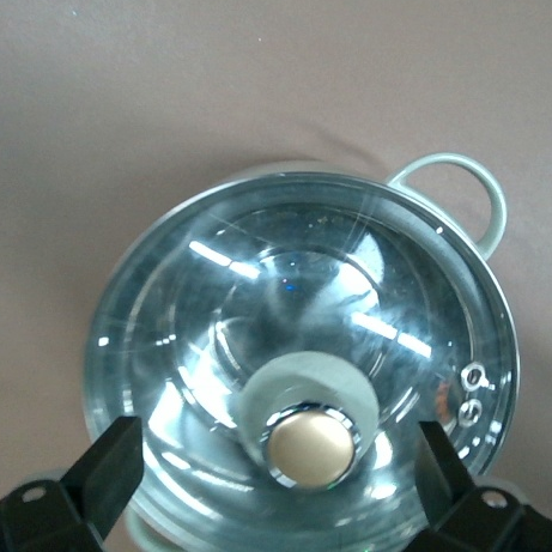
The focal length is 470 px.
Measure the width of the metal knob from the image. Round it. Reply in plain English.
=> The real width of the metal knob is roughly 4 centimeters.
